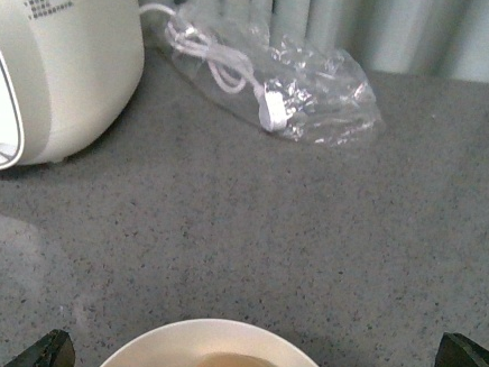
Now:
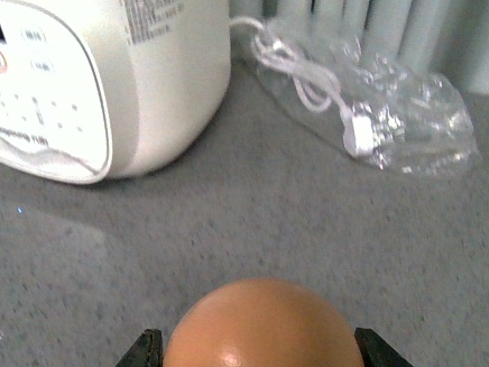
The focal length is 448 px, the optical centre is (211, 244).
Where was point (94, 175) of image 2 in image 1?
[8, 161]
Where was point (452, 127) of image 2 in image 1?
[357, 98]
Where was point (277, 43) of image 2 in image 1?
[190, 28]
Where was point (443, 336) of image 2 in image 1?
[360, 286]
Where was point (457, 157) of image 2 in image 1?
[363, 126]
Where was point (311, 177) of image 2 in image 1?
[230, 153]
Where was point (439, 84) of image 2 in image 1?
[341, 59]
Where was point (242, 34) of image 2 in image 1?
[155, 21]
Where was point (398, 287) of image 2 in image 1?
[317, 247]
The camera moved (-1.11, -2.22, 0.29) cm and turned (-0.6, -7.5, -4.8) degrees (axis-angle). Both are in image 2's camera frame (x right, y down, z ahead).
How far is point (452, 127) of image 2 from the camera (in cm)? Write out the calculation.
Match in image 1: (357, 98)
Lens distortion: small
Without the rotation = (357, 98) rotated by (0.6, 7.5, 4.8) degrees = (439, 101)
Disparity in y = 101 − 127 = -26 px
Pixels from centre = 101 − 244 = -143 px
Depth = (focal length × move down − pixels from centre × move ahead) / disparity = (448 × (-2.22) − (-143) × 0.29) / (-26) = (-994.56 − (-41.47)) / (-26) = -953.09 / (-26) = 36.7 cm
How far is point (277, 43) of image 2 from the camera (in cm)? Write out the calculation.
Match in image 1: (190, 28)
Lens distortion: small
Without the rotation = (190, 28) rotated by (0.6, 7.5, 4.8) degrees = (267, 23)
Disparity in y = 23 − 43 = -20 px
Pixels from centre = 23 − 244 = -221 px
Depth = (focal length × move down − pixels from centre × move ahead) / disparity = (448 × (-2.22) − (-221) × 0.29) / (-20) = (-994.56 − (-64.09)) / (-20) = -930.47 / (-20) = 46.5 cm
